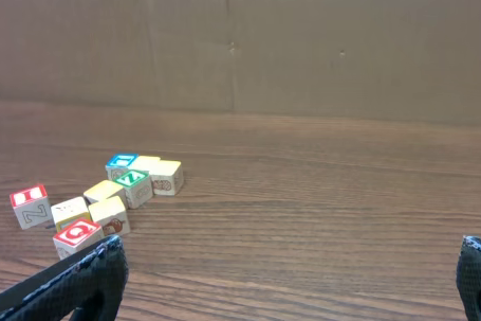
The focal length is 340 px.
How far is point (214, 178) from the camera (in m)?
0.454
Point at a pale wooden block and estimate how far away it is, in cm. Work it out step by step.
Position in the image: (31, 204)
Endpoints: (25, 189), (38, 224)
Size in pixels = sqrt((38 - 25)**2 + (224 - 189)**2) = 37 px
Physical size ~ 4.0 cm
Depth = focal length * physical size / size in pixels = 340 * 4.0 / 37 = 36.8 cm
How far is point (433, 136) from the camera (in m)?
0.571
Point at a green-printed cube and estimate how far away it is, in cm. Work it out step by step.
Position in the image: (136, 182)
Endpoints: (128, 171), (144, 201)
Size in pixels = sqrt((144 - 128)**2 + (201 - 171)**2) = 34 px
Physical size ~ 4.0 cm
Depth = focal length * physical size / size in pixels = 340 * 4.0 / 34 = 40.0 cm
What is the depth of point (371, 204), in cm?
40.6
